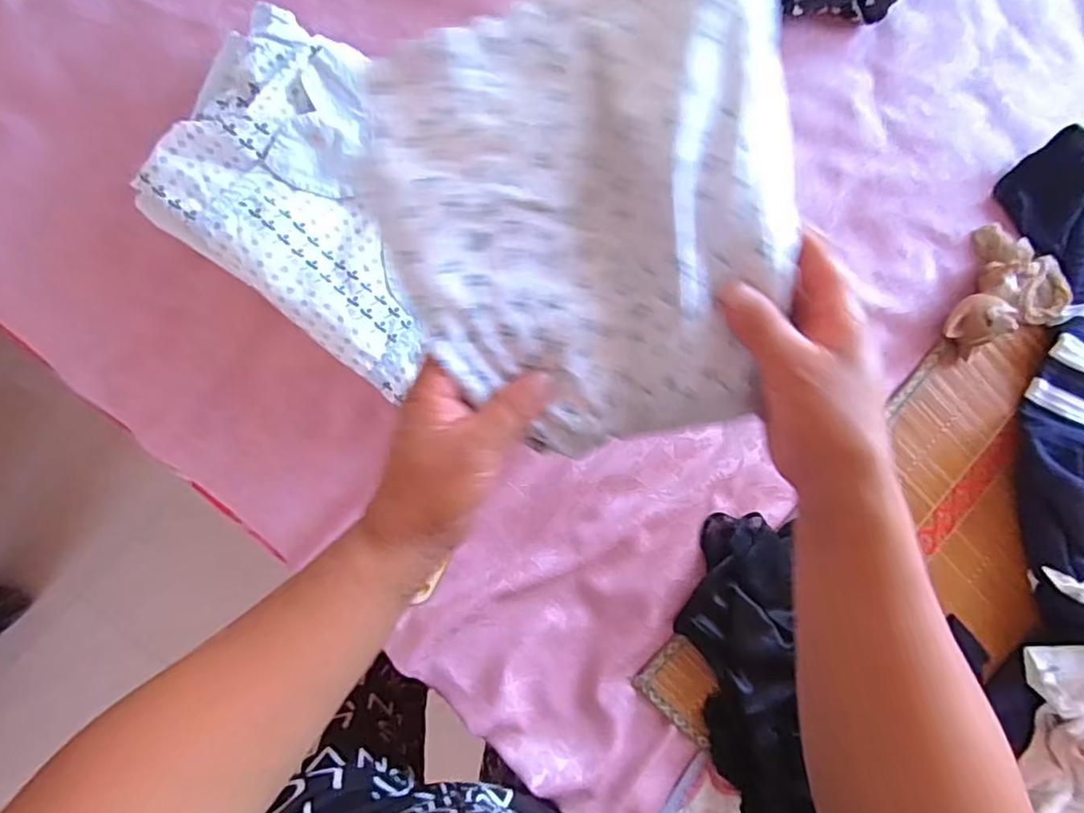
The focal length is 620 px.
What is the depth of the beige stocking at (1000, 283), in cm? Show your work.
Edges: (991, 223), (991, 342)
Actual span ≈ 11.5 cm
Span in pixels = 342 − 223 = 119 px
Distance from the camera = focal length × actual span / span in pixels = 620 × 11.5 / 119 = 59.9 cm
